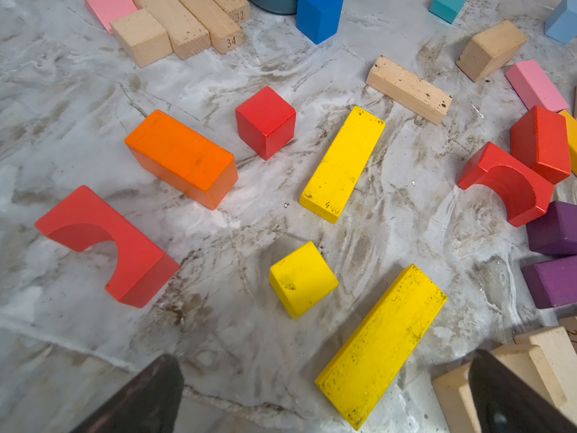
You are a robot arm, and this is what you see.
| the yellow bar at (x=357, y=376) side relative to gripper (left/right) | right |
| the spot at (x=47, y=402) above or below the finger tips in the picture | below |
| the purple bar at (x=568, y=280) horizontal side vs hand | right |
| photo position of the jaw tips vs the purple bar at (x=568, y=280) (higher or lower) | lower |
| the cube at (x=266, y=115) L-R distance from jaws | 1.5 in left |
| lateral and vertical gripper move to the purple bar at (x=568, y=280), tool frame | 6.6 in right / 1.9 in down |
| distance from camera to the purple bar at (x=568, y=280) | 7.9 in |
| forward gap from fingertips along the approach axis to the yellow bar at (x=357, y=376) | 1.4 in |
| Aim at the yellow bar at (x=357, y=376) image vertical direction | down |
